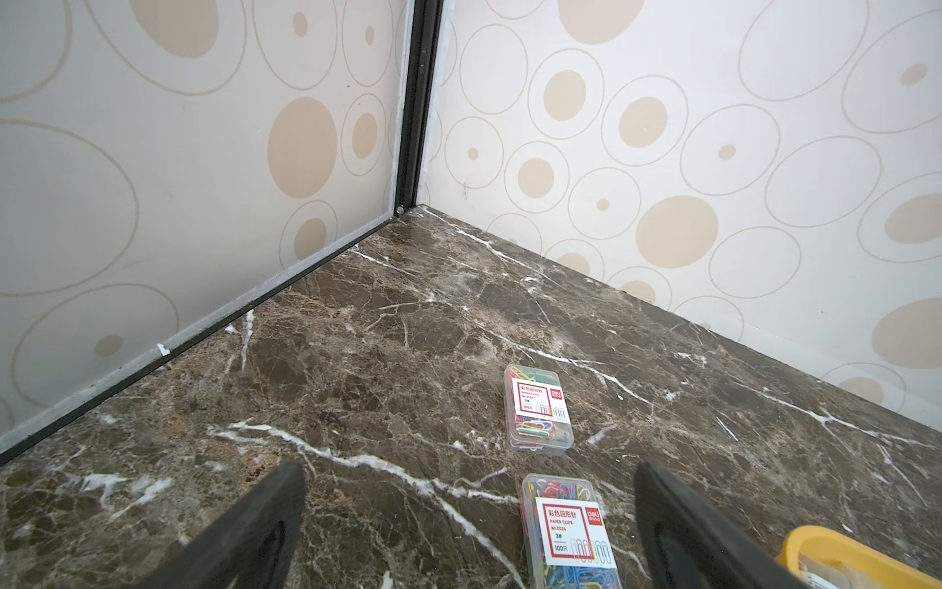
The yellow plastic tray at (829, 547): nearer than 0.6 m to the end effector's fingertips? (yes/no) Yes.
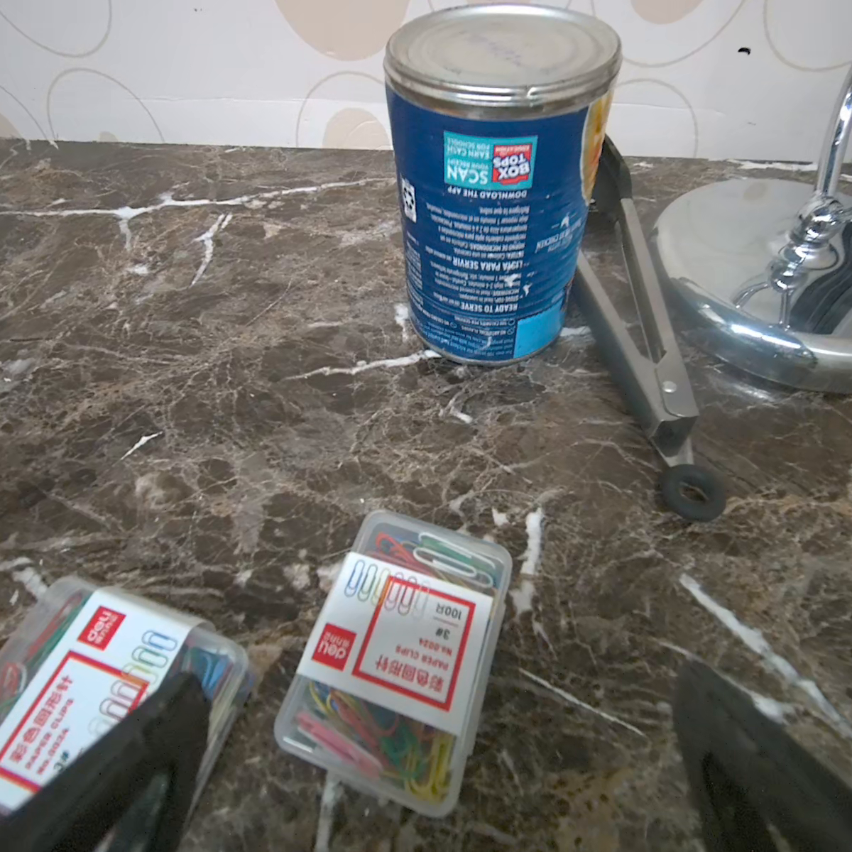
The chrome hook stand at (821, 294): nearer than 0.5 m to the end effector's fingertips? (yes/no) Yes.
